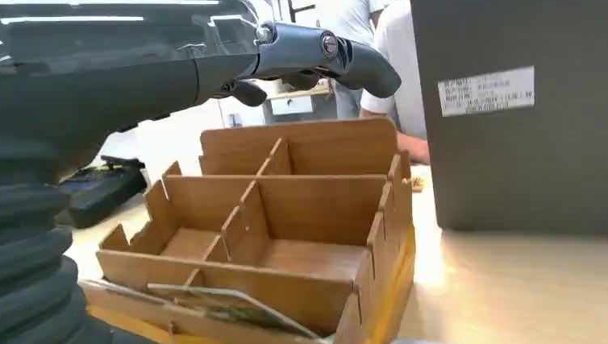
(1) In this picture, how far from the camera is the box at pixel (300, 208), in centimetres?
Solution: 24 cm
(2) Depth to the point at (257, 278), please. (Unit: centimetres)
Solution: 18 cm
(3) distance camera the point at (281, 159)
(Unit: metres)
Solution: 0.27 m
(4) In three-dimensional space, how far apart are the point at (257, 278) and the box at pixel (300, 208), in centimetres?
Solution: 7 cm
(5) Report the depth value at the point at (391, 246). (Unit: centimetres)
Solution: 20 cm
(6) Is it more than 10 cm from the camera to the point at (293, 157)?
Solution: yes
